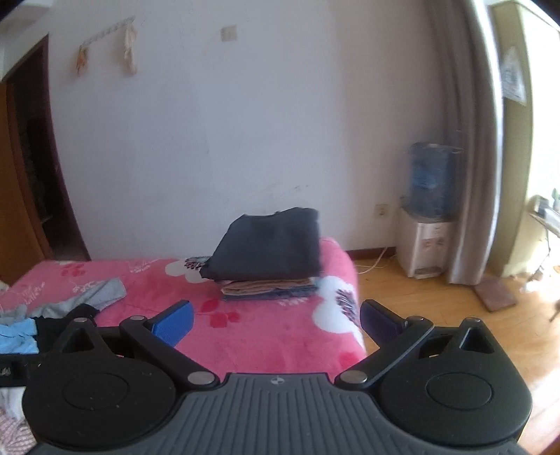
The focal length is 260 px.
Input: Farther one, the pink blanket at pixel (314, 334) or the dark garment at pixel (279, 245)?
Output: dark garment
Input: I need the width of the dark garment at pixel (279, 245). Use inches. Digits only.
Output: 9.4
